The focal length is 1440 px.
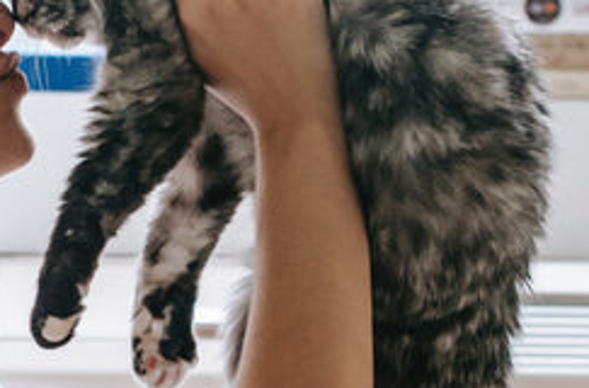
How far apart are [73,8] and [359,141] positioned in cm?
28

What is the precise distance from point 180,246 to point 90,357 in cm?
57

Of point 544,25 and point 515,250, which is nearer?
point 515,250

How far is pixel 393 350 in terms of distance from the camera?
3.71ft

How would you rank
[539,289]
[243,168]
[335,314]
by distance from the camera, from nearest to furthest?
[335,314] < [243,168] < [539,289]

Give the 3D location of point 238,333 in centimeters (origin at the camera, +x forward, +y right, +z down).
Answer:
(120, -5, 12)

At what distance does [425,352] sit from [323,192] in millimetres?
155

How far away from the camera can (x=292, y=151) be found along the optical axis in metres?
1.09

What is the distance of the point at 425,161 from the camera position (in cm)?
110

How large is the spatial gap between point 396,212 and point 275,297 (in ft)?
0.43

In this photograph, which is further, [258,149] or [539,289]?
[539,289]

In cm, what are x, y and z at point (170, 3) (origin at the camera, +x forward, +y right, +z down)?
(117, -10, -15)

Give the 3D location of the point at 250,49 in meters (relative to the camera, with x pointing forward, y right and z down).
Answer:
(1.11, -0.03, -0.11)

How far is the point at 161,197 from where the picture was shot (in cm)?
128

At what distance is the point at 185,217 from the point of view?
1255 mm

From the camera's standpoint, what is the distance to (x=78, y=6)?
1226 millimetres

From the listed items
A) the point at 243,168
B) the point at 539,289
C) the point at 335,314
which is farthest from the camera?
the point at 539,289

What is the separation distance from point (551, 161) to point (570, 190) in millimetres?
1011

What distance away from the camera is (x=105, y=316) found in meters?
1.88

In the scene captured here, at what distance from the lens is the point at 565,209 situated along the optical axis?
2186 millimetres

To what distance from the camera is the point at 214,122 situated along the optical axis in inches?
50.1

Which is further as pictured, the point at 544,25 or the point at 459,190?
the point at 544,25

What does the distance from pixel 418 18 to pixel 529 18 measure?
41.5 inches
